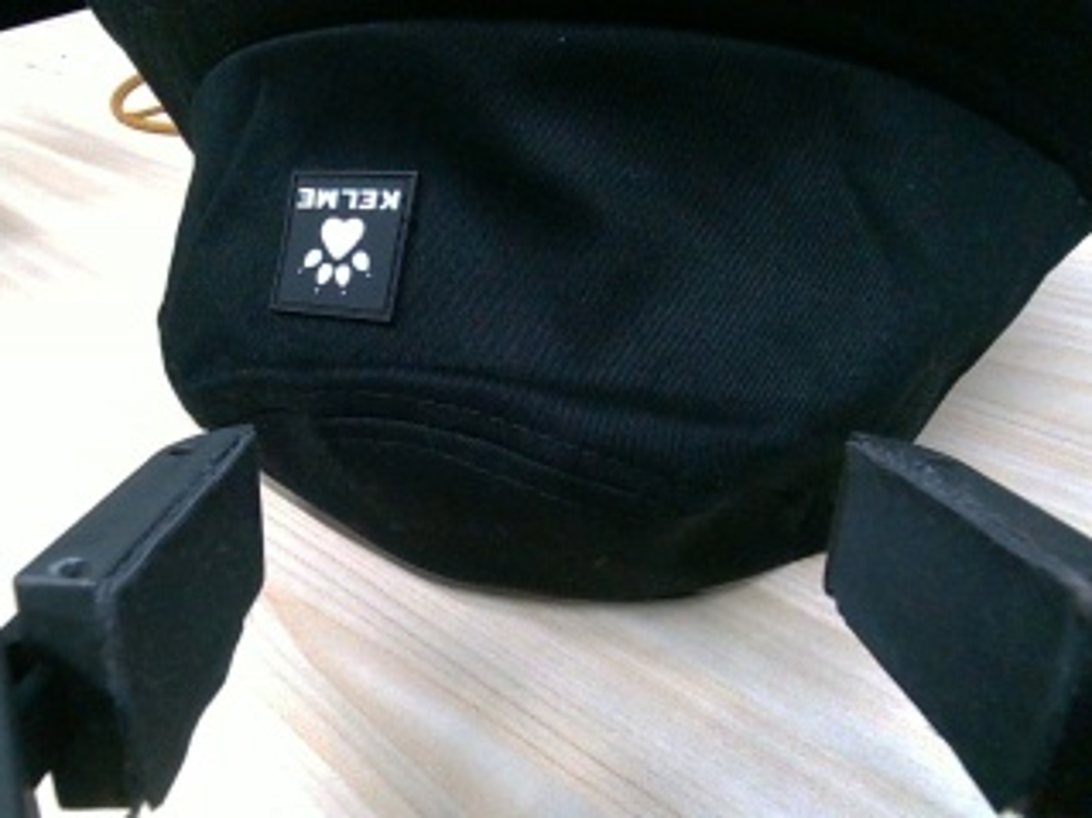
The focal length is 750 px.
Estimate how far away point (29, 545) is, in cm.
19.3
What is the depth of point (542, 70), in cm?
13.9
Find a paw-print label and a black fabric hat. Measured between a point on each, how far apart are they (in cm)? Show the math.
Paw-print label: pixel (347, 213), depth ≈ 15.3 cm
Black fabric hat: pixel (611, 248), depth ≈ 13.9 cm
Gap across the image ≈ 5.3 cm
Depth gap = 15.3 - 13.9 = 1.4 cm
Straight-line distance = sqrt(gap across the image^2 + depth gap^2) = sqrt(5.3^2 + 1.4^2) = 5.5 cm
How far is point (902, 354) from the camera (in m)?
0.134
